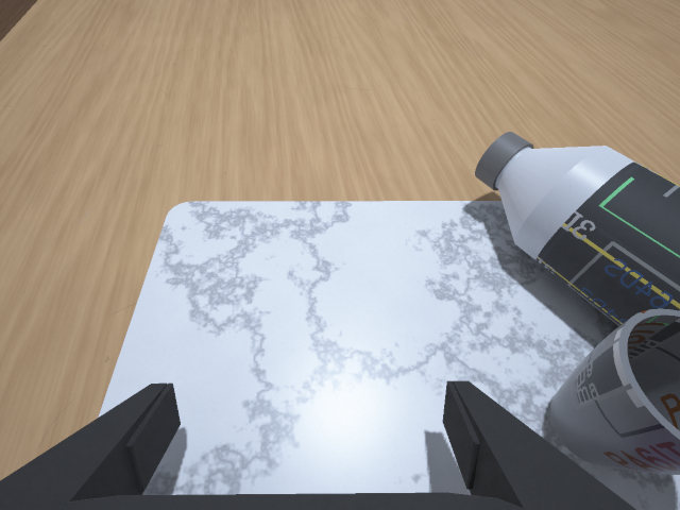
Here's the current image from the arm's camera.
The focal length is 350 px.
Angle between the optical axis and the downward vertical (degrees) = 37°
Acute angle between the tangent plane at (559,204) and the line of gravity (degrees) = 32°
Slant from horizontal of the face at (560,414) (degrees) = 78°
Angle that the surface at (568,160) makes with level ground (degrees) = 38°
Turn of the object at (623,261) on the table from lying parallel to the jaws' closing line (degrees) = 55°
